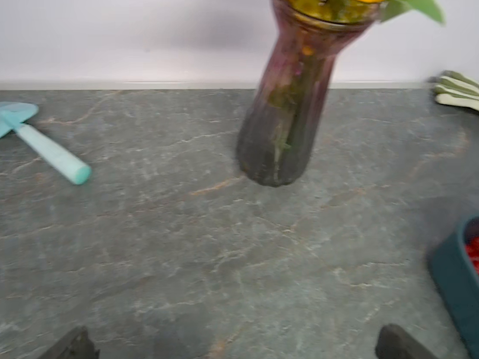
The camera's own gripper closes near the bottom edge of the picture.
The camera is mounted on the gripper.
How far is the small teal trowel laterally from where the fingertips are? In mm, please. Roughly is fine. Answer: Left 292 millimeters
